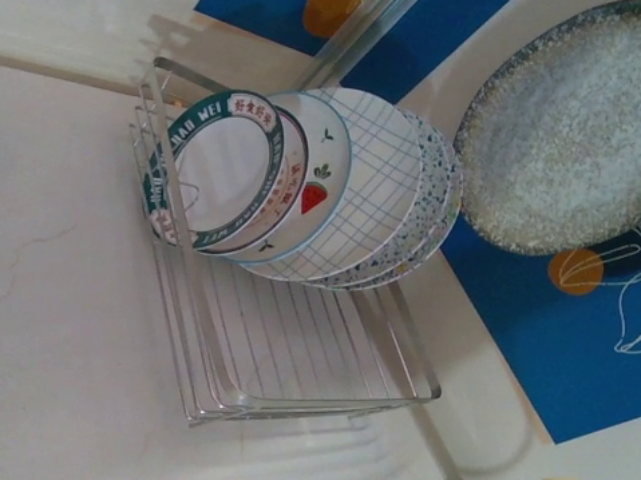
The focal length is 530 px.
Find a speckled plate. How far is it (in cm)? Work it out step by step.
Position in the image: (569, 137)
Opposite edges: (568, 20), (568, 248)
Span in pixels = 248 - 20 = 228 px
Real span ≈ 23.7 cm
Depth = focal length × real span / span in pixels = 530 × 23.7 / 228 = 55.1 cm
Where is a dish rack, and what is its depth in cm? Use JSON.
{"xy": [266, 348], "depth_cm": 61.9}
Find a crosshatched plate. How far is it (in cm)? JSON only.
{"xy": [374, 207], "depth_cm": 57.2}
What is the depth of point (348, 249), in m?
0.565
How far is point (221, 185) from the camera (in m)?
0.547
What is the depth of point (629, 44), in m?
0.508
